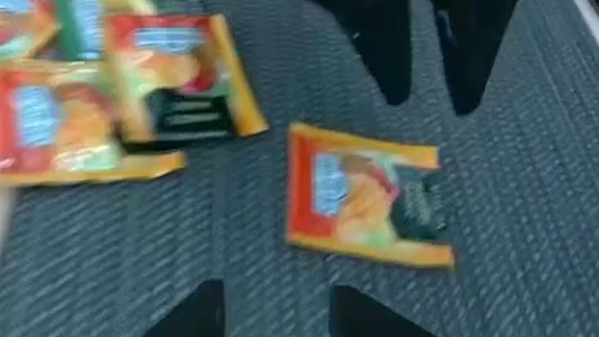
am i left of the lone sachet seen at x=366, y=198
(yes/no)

Yes.

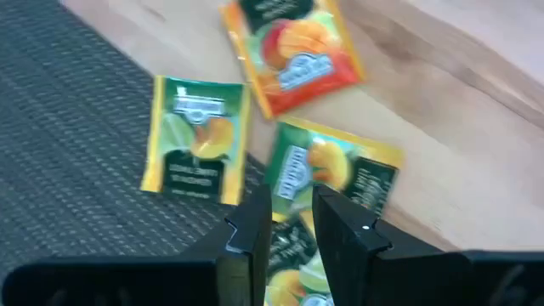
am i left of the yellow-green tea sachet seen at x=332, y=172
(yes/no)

Yes.

